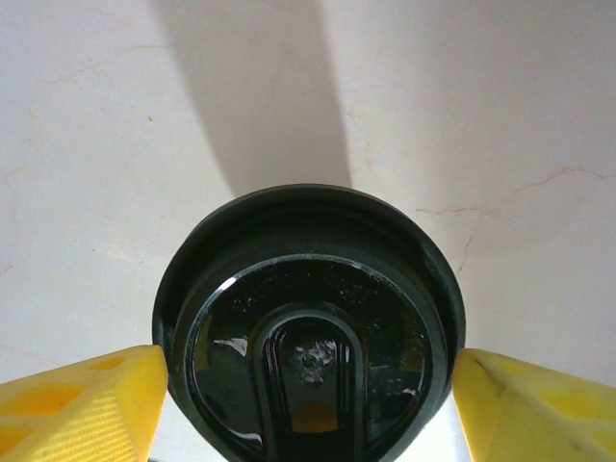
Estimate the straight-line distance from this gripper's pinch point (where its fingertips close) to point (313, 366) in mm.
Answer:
2

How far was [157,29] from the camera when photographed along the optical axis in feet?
0.61

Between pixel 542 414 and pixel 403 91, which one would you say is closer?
pixel 542 414

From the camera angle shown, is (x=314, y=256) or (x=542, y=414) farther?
(x=314, y=256)

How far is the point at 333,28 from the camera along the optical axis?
0.18m

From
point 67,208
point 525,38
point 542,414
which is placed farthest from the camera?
point 67,208

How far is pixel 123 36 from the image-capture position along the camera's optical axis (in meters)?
0.19

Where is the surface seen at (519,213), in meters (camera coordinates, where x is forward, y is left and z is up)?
(0.208, -0.118, 0.010)

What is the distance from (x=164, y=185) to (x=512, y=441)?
190 mm

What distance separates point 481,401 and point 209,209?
0.17 m

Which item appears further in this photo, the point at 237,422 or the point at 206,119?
the point at 206,119

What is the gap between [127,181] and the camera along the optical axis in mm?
206

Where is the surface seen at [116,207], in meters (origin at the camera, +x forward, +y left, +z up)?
(0.209, 0.105, 0.013)

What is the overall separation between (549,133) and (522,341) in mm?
123

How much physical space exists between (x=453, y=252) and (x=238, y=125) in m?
0.14

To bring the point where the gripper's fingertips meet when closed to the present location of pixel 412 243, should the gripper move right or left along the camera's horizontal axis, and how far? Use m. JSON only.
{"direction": "right", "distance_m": 0.026}

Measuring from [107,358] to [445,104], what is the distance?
18.6 cm

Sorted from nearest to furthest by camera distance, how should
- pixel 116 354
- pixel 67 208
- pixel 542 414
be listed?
pixel 542 414 < pixel 116 354 < pixel 67 208

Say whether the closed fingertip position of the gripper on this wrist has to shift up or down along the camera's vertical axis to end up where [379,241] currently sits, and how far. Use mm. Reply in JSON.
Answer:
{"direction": "up", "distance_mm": 31}

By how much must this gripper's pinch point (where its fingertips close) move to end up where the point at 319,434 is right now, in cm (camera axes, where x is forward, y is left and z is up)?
(0.5, -0.2, -2.0)

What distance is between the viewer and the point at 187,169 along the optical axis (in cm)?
20.4

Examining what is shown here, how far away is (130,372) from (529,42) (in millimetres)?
221

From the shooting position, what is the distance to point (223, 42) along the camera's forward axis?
18.8 centimetres

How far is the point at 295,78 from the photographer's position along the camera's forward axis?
191mm

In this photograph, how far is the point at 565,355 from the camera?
230 millimetres

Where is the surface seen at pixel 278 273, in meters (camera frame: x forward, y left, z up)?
(0.090, 0.006, -0.010)

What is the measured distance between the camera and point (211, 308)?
3.59 inches
